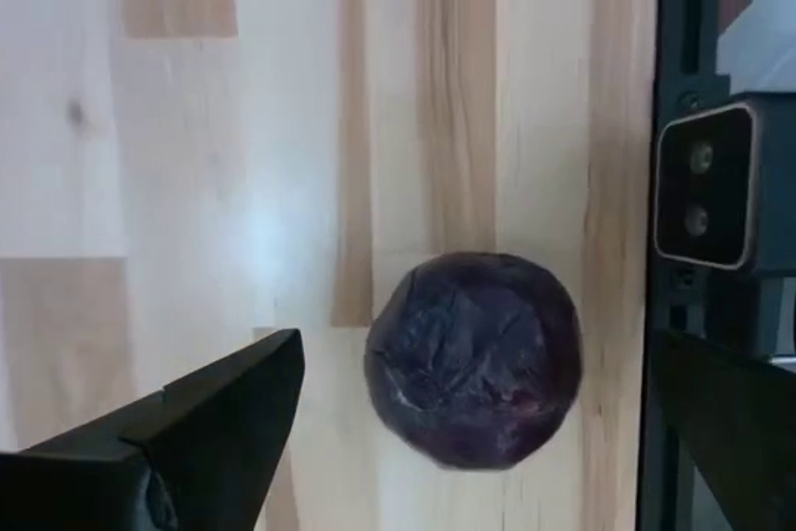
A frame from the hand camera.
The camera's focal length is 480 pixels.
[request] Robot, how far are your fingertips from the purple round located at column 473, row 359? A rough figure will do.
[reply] 1 centimeter
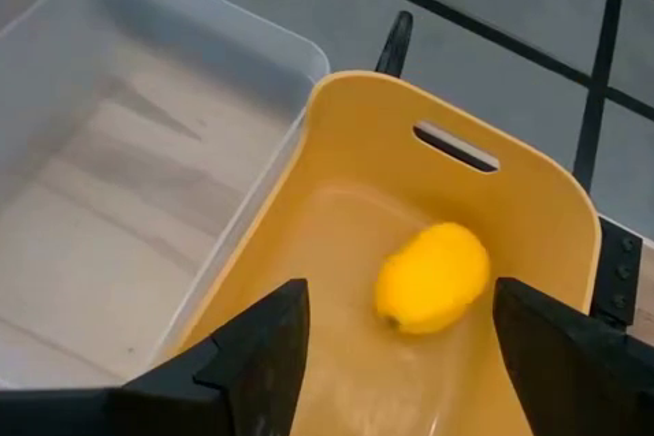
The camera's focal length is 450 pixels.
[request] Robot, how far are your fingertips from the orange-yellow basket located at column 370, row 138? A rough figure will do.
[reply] 14 centimeters
